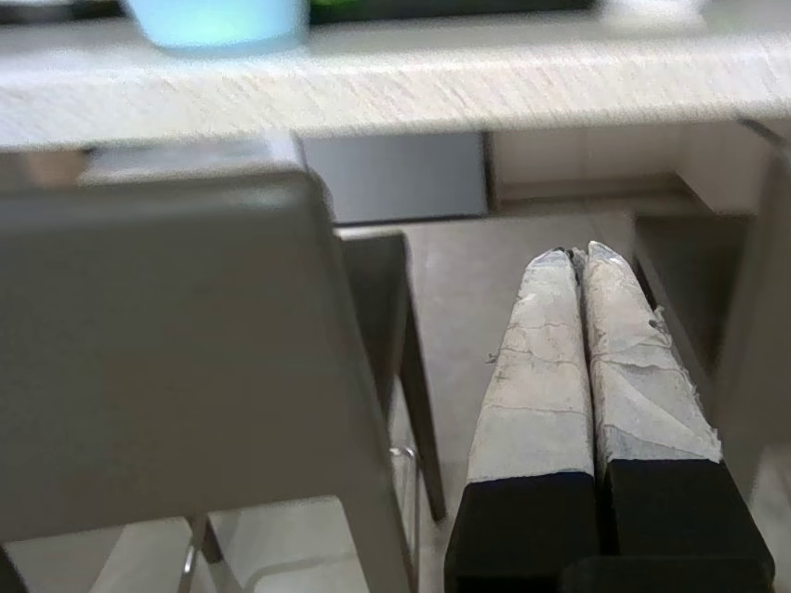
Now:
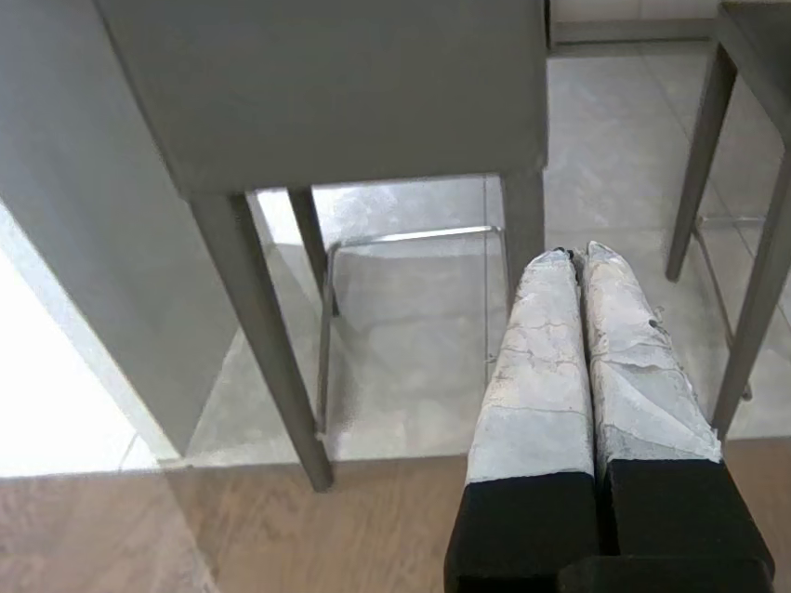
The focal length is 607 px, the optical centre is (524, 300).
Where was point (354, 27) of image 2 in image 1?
[86, 359]
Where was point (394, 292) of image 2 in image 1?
[294, 523]
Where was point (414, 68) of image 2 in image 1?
[182, 396]
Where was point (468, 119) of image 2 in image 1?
[272, 443]
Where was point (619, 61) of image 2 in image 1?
[565, 222]
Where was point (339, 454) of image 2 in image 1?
out of view
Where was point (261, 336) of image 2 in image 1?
out of view
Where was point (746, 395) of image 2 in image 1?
out of view
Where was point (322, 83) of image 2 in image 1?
[54, 421]
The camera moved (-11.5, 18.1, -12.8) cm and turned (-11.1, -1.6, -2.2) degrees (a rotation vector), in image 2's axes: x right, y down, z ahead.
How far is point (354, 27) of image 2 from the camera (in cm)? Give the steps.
Same point in image 1: (86, 359)
Lens distortion: too large to triangulate
Depth by eye ≈ 49.7 cm
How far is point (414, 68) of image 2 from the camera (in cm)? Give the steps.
Same point in image 1: (182, 396)
Lens distortion: small
Without the rotation = (182, 396) rotated by (11.1, 1.6, 2.2) degrees = (206, 265)
Disparity in x = 206 - 414 = -208 px
Pixels from centre = 206 - 524 = -318 px
Depth = (focal length × move right - pixels from centre × move ahead) / disparity = (607 × (-11.5) - (-318) × (-12.8)) / (-208) = (-6980.5 - 4070.4) / (-208) = -11050.9 / (-208) = 53.1 cm
